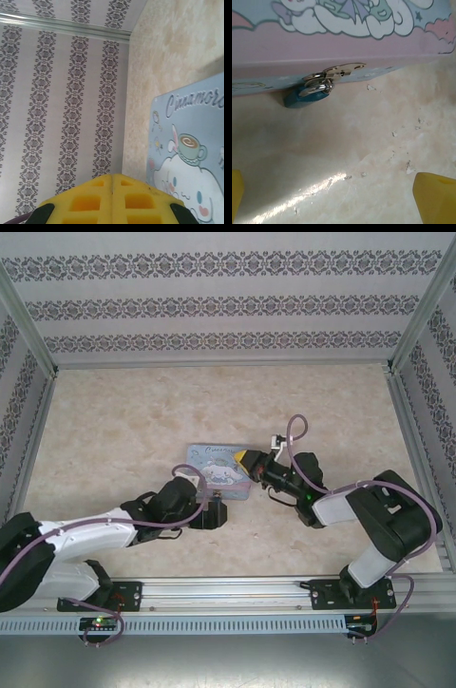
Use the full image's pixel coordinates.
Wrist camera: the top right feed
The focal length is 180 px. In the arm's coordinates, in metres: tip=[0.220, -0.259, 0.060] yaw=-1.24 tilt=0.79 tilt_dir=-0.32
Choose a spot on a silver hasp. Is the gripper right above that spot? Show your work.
Silver hasp: at (337, 72)
Spot straight below the gripper: (294, 168)
Error right in the picture: about -0.003 m
Error up in the picture: about 0.053 m
Picture right, in the arm's axes = (cos(yaw), sin(yaw)) = (cos(-1.24), sin(-1.24)) = (0.325, -0.946)
Picture up, in the arm's axes = (-sin(yaw), cos(yaw)) = (0.946, 0.325)
Move = error right * picture right + error up * picture up = -0.003 * (0.325, -0.946) + 0.053 * (0.946, 0.325) = (0.049, 0.020) m
Target = tip + move = (0.220, -0.259) + (0.049, 0.020) = (0.269, -0.239) m
Length of the move = sqrt(0.049^2 + 0.020^2) = 0.053 m
Lined up (within 0.02 m)? 0.053 >= 0.02, so no
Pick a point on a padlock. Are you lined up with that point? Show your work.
Padlock: at (305, 97)
Spot straight below the gripper: (294, 168)
Error right in the picture: about -0.006 m (measured in the arm's xy plane; from this camera angle, the point appears right of the landing spot)
Error up in the picture: about 0.047 m
Picture right, in the arm's axes = (cos(yaw), sin(yaw)) = (cos(-1.24), sin(-1.24)) = (0.325, -0.946)
Picture up, in the arm's axes = (-sin(yaw), cos(yaw)) = (0.946, 0.325)
Move = error right * picture right + error up * picture up = -0.006 * (0.325, -0.946) + 0.047 * (0.946, 0.325) = (0.043, 0.021) m
Target = tip + move = (0.220, -0.259) + (0.043, 0.021) = (0.263, -0.238) m
Length of the move = sqrt(0.043^2 + 0.021^2) = 0.048 m
Lined up (within 0.02 m)? 0.048 >= 0.02, so no
